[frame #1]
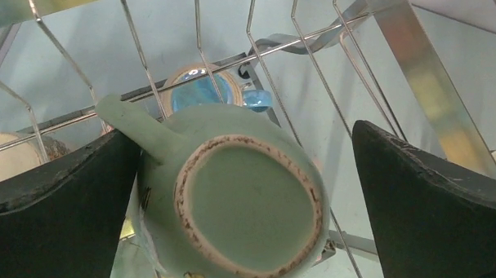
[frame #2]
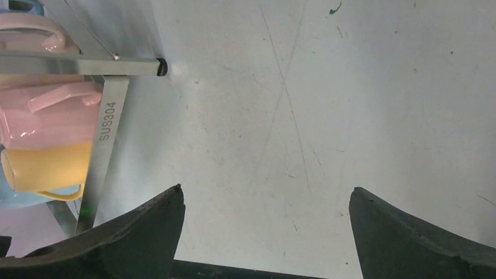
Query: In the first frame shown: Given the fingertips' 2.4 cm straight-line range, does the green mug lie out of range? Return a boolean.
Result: True
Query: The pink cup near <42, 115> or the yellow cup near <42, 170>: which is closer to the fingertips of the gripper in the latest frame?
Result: pink cup
